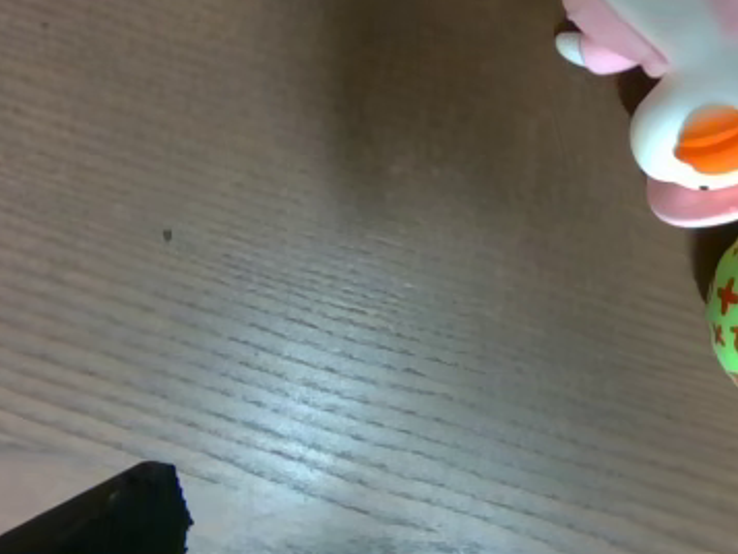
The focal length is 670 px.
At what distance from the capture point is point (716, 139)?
15.7 cm

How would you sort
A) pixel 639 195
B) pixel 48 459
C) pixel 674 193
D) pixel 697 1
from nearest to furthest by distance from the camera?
pixel 697 1, pixel 674 193, pixel 639 195, pixel 48 459

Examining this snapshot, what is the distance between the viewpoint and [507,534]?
9.04 inches

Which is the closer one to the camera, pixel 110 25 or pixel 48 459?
pixel 110 25

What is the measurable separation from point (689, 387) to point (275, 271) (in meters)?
0.143

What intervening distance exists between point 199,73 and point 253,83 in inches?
0.62

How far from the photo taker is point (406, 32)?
203mm

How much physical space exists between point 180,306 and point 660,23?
16.4 centimetres

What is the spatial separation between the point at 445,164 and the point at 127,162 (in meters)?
0.096

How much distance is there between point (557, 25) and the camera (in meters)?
0.198

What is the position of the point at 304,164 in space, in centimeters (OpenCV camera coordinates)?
(-1.9, -3.5, 21.2)

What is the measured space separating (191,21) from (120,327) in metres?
0.096

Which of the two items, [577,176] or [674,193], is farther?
[577,176]

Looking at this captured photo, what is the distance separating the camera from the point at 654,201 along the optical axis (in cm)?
18.6

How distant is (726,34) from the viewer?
153 millimetres

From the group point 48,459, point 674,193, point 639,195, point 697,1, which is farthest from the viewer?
point 48,459

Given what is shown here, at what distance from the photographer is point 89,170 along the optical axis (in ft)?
0.717

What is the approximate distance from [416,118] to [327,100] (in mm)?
27

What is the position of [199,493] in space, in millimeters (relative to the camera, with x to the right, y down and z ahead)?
(-54, 71, 235)

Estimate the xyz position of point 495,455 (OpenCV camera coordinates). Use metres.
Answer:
(0.043, 0.061, 0.225)

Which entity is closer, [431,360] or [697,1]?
[697,1]

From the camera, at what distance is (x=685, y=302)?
8.26 inches

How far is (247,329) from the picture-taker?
0.224 m
